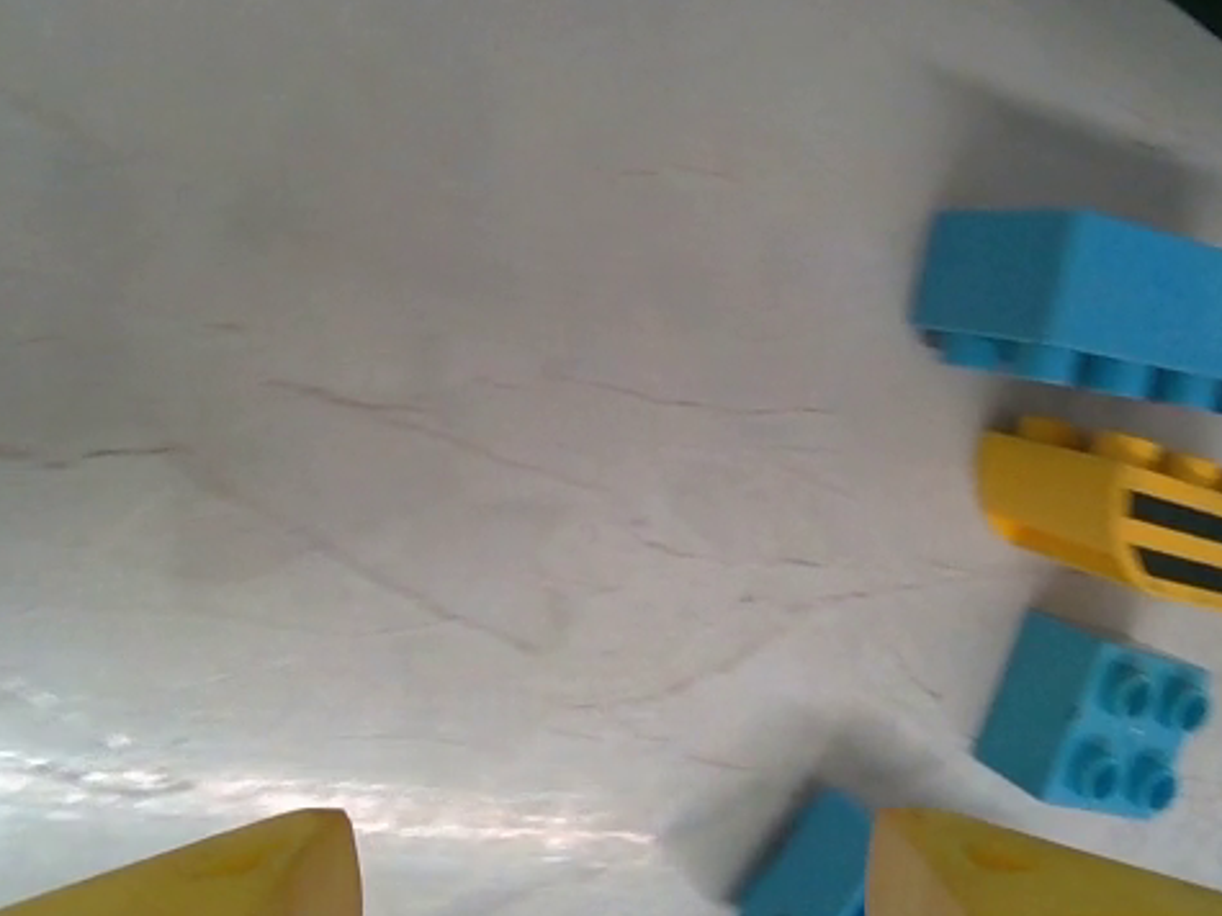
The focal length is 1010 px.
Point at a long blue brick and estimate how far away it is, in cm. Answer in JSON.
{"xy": [1128, 312], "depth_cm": 14.6}
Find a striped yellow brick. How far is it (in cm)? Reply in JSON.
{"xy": [1166, 523], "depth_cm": 15.8}
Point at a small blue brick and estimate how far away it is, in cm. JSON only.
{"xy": [1094, 716], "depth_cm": 18.0}
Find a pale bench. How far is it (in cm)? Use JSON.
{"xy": [310, 248], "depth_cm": 13.1}
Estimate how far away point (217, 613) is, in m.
0.14
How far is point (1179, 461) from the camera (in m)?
0.16
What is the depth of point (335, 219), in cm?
13.2
